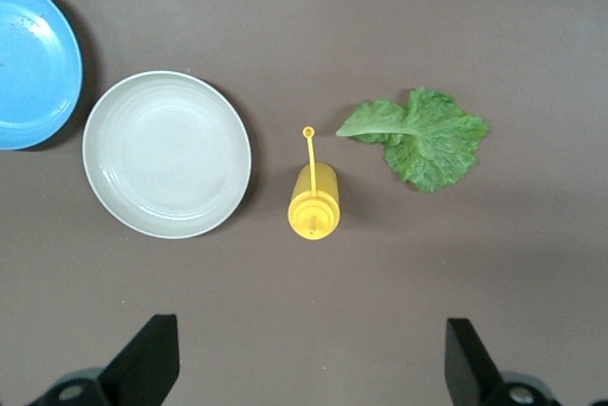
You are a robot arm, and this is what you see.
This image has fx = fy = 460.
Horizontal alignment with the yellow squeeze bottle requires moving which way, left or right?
left
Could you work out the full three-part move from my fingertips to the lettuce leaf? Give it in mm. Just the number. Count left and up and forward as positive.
-110, 46, 373
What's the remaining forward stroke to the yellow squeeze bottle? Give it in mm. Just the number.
247
